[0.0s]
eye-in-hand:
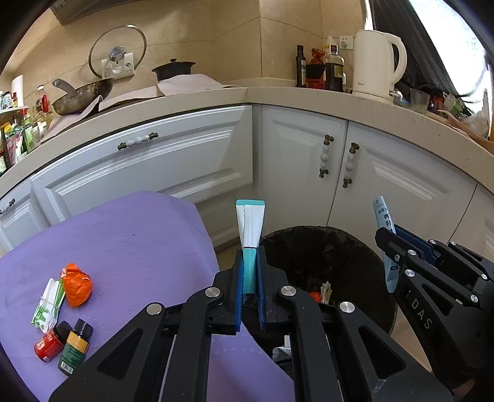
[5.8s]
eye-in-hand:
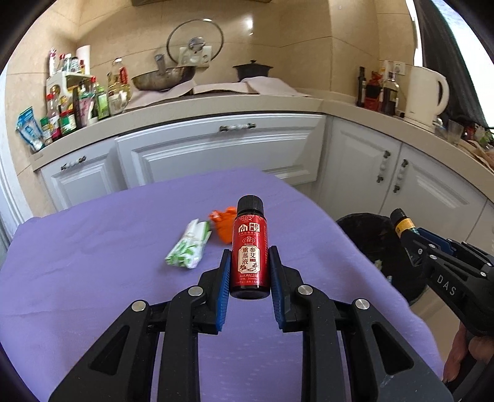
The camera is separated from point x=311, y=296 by 2.8 inches.
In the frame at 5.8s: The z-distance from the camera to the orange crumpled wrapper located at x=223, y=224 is 9.8 inches.
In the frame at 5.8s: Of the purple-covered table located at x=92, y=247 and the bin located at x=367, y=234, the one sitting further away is the bin.
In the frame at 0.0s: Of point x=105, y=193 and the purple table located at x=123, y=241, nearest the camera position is the purple table located at x=123, y=241.
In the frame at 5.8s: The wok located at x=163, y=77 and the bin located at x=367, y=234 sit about 35.4 inches from each other.
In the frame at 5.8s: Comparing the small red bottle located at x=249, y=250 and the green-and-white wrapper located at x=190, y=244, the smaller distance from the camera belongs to the small red bottle.
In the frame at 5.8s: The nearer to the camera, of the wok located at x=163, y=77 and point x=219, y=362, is point x=219, y=362.
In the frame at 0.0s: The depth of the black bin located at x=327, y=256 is 13.8 inches.
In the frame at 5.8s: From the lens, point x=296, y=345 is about 5.6 inches away.
